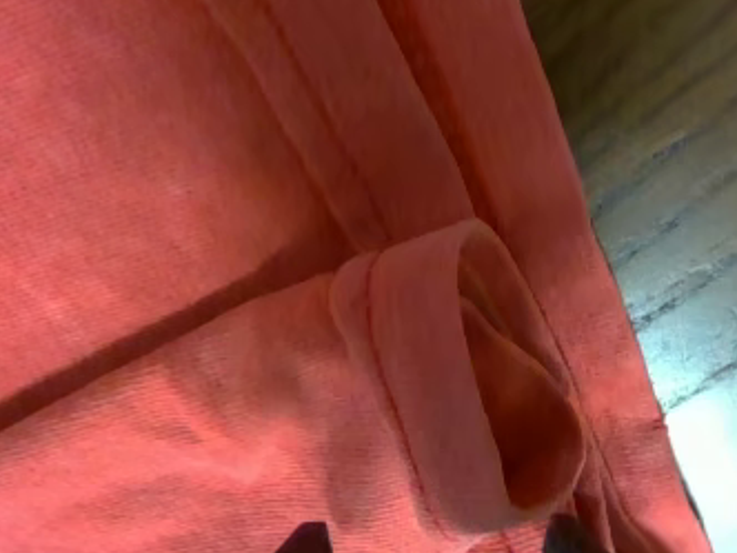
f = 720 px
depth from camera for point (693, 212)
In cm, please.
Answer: approximately 9.4 cm
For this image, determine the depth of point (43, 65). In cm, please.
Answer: approximately 10.2 cm
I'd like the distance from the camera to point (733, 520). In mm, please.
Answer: approximately 112 mm
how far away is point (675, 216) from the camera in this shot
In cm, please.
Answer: approximately 9.4 cm
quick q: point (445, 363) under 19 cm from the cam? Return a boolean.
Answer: true
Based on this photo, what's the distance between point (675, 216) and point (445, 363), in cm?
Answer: approximately 3.7 cm
